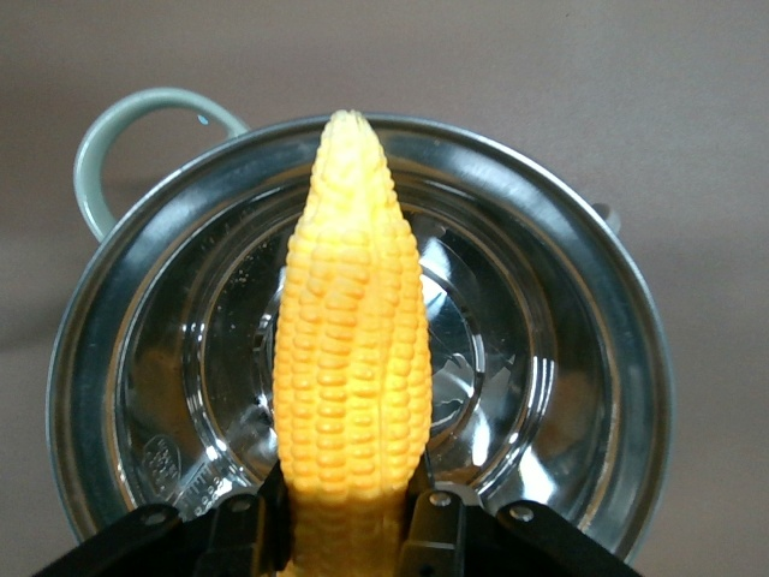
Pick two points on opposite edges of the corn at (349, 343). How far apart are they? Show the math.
True size ≈ 3.9 cm
Endpoints: (275, 343), (427, 343)
Size in pixels = 427 - 275 = 152 px
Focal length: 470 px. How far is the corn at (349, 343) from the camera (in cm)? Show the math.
Distance from the camera = focal length * true size / size in pixels = 470 * 3.9 / 152 = 12.1 cm
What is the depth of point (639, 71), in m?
0.284
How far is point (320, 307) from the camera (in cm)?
11.2
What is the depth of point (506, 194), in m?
0.150
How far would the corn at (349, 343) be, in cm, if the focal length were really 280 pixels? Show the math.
Distance from the camera = focal length * true size / size in pixels = 280 * 3.9 / 152 = 7.2 cm
